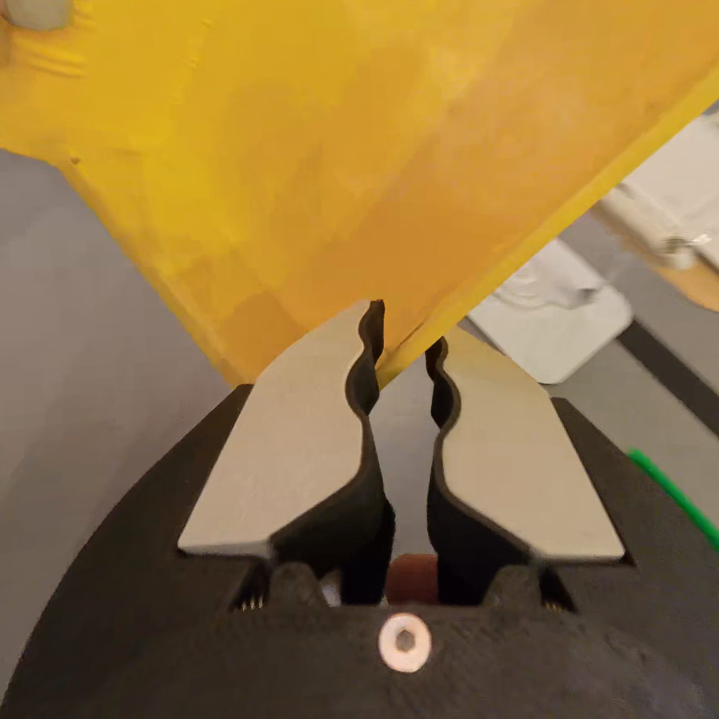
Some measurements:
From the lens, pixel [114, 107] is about 0.216m away.
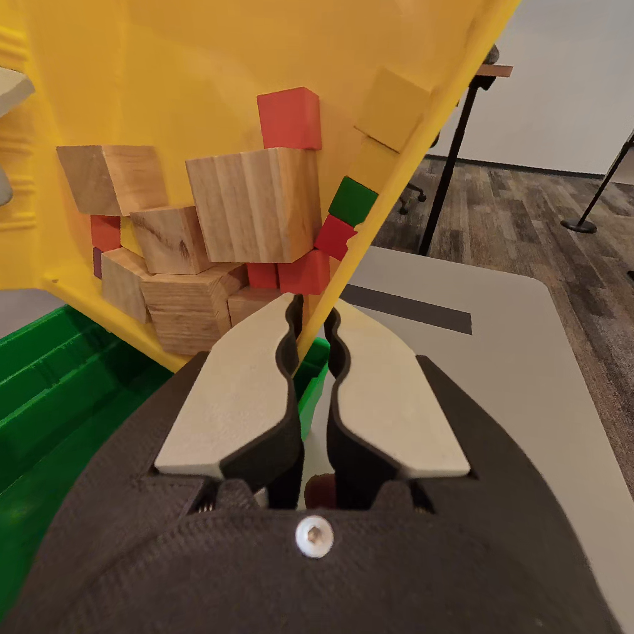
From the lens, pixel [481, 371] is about 0.350m away.
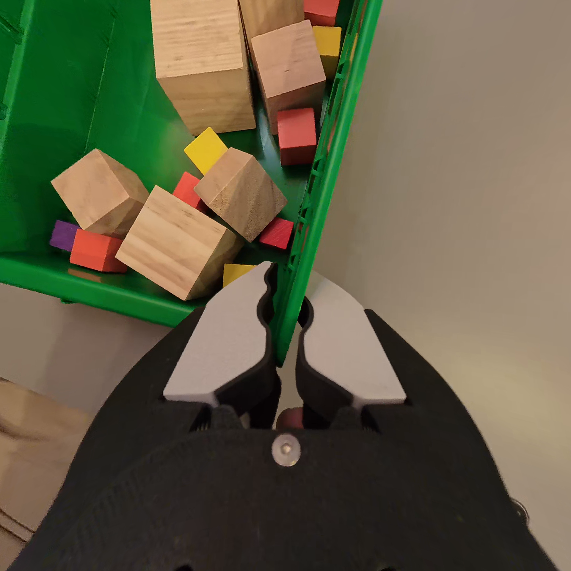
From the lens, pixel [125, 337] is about 0.200m away.
